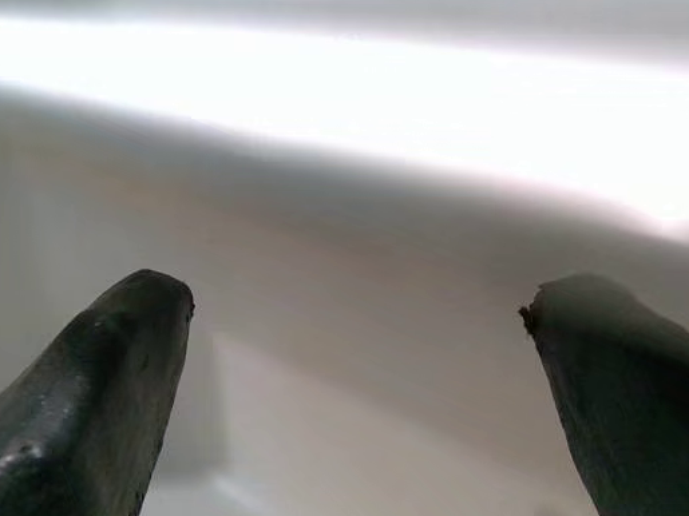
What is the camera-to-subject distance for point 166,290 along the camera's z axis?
0.298 feet

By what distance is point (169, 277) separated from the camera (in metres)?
0.096

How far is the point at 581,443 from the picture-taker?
0.085 metres

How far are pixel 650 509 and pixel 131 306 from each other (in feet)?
0.246

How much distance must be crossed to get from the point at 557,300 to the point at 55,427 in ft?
0.256

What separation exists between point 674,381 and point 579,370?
16 mm

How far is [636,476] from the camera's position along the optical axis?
71 mm

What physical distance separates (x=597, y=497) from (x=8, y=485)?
3.13 inches

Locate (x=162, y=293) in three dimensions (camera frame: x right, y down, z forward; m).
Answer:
(-0.031, 0.006, 0.089)

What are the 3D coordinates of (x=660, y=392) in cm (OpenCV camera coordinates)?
(3.8, 1.6, 6.7)

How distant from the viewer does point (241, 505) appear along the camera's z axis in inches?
8.38

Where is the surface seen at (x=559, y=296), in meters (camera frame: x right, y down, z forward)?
(0.037, 0.007, 0.094)

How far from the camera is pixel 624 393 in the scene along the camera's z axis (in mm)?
72

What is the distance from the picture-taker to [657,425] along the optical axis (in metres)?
0.067

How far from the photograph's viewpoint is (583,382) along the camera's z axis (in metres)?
0.081

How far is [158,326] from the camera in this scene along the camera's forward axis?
3.19 inches
